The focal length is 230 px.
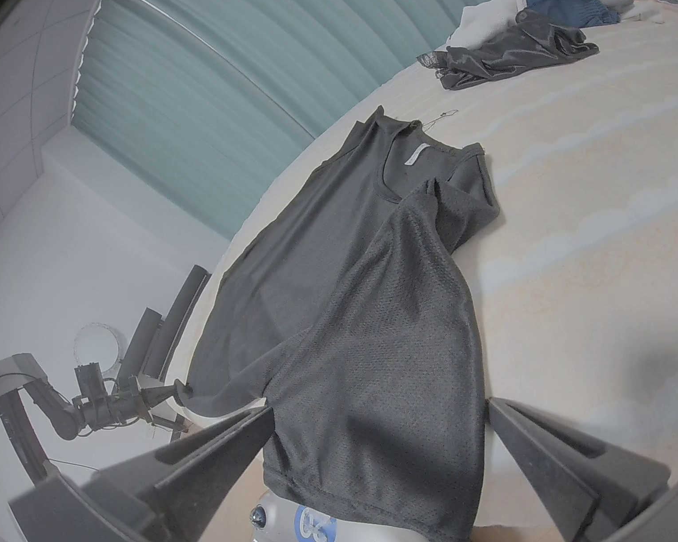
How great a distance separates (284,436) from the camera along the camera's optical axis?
0.136 meters

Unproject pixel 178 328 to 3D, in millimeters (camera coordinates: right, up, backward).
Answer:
(-1581, -522, -1992)

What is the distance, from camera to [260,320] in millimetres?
274

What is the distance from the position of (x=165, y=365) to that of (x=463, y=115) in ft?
8.346

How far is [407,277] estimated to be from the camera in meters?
0.121

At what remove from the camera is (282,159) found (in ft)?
5.888

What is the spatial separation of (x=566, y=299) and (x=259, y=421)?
13.5 cm

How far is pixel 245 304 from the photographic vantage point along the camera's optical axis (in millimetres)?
358

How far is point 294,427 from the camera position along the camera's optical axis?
0.134 metres

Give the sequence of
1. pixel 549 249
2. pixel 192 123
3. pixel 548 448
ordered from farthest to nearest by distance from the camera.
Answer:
pixel 192 123 > pixel 549 249 > pixel 548 448

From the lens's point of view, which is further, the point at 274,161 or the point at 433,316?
the point at 274,161

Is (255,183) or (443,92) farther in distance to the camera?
(255,183)

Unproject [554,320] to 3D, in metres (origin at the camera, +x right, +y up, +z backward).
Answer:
(0.083, -0.018, -0.065)

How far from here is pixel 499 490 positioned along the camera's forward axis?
4.9cm

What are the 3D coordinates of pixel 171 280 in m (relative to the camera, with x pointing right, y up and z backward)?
(-1.740, -0.065, -2.147)

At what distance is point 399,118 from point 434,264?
0.370 meters

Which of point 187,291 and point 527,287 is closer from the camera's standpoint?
point 527,287

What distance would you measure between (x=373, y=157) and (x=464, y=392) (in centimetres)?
29.4

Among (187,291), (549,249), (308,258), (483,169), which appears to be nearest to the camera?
(549,249)

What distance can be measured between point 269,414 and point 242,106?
1.995 m

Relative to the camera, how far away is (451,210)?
123 millimetres

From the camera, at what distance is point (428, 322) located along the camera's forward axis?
0.106m

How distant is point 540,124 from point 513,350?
6.95 inches
